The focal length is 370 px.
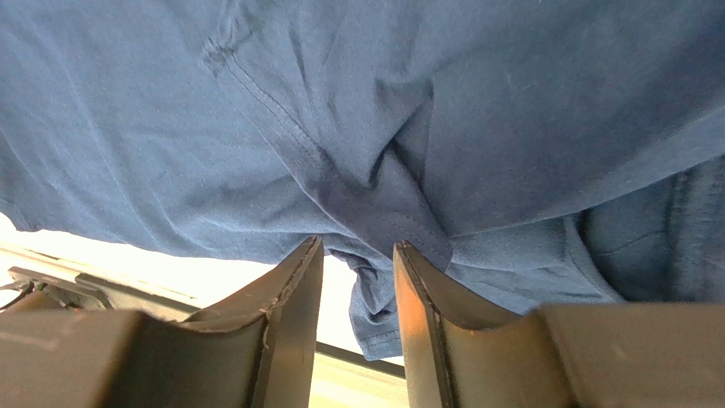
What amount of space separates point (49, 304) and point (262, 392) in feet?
1.748

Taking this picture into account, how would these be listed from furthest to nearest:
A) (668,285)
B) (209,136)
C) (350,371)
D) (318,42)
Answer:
(350,371) → (209,136) → (318,42) → (668,285)

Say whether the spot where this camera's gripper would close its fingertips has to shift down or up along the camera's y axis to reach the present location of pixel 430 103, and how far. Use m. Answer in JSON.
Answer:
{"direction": "up", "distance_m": 0.061}

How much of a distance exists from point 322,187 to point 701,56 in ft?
0.496

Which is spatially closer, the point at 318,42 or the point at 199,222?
the point at 318,42

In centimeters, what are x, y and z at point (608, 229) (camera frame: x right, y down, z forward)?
(9.1, 1.0, 13.2)

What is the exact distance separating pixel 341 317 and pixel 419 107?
0.177 metres

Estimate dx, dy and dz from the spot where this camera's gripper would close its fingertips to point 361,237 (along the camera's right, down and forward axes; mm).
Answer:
(2, 0, 29)

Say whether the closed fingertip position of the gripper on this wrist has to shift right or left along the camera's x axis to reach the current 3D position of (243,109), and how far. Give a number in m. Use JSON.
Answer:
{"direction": "left", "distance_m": 0.064}

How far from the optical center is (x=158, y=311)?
0.391m

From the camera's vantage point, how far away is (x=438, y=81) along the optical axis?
0.502ft

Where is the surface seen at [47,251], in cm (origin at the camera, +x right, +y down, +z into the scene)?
(-37.1, 5.9, 43.1)

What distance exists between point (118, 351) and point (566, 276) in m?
0.187

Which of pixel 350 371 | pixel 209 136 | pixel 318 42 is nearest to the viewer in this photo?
pixel 318 42

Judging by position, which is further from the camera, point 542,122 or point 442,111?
point 442,111

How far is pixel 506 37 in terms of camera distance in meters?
0.138

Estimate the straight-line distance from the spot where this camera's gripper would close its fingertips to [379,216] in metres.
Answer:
0.034

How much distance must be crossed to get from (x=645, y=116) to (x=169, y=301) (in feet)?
1.345

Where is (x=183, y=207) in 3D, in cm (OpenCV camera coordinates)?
(-13.3, 0.3, 27.6)

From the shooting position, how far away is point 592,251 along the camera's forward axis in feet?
0.454

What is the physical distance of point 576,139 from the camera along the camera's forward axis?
131 mm

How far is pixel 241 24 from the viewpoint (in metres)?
0.177

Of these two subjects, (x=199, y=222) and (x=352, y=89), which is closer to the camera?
(x=352, y=89)

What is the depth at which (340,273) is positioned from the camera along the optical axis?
0.249m

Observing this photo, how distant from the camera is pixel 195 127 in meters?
0.226

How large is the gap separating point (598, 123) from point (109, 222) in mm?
382

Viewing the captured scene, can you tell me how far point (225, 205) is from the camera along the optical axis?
24.6cm
